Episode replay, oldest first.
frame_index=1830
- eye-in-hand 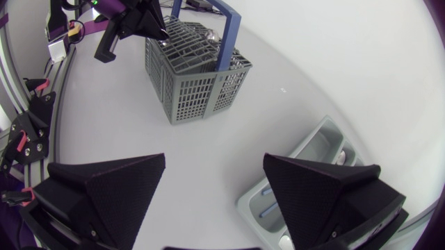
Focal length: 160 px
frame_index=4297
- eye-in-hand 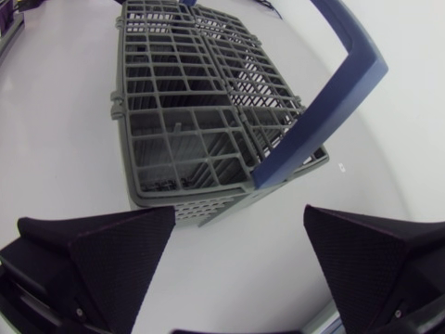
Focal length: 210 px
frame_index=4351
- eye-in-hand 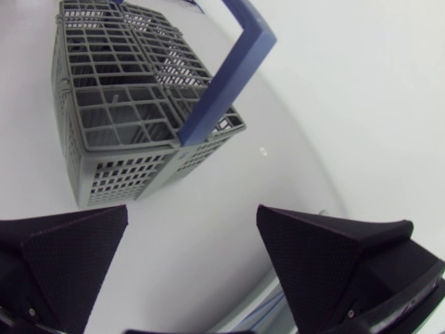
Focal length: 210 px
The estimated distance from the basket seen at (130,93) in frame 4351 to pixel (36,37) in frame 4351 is 318 mm.
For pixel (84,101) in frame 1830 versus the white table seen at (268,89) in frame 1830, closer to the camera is pixel (84,101) in frame 1830.
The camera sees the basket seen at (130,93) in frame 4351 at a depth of 131 mm.
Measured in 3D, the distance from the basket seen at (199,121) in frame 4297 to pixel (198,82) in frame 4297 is 38 mm.
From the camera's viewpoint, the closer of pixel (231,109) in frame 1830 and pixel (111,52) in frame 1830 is pixel (111,52) in frame 1830.
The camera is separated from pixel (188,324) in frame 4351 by 182 mm.
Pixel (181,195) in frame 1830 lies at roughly 213 mm from the camera.
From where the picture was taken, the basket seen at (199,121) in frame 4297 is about 118 mm away.
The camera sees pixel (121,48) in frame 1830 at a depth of 414 mm.
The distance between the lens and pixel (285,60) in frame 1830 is 683 mm.
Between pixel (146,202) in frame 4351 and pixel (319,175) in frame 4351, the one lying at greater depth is pixel (319,175) in frame 4351.
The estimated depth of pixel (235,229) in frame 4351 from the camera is 288 mm.
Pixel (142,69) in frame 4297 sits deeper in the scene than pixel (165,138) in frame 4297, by 29 mm.
